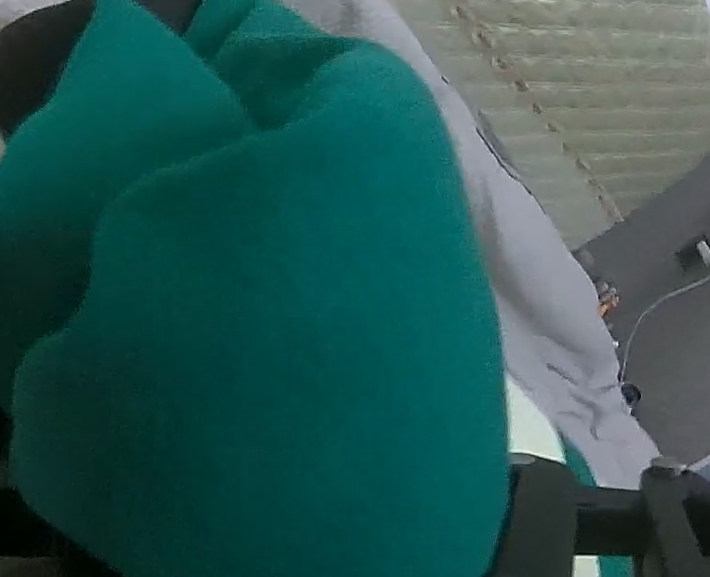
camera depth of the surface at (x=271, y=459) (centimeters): 6.6
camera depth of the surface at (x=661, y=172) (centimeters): 124.7
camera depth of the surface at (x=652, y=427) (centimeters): 154.4
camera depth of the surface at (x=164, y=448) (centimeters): 6.7
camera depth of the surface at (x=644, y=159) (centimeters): 120.1
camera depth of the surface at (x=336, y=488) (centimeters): 6.6
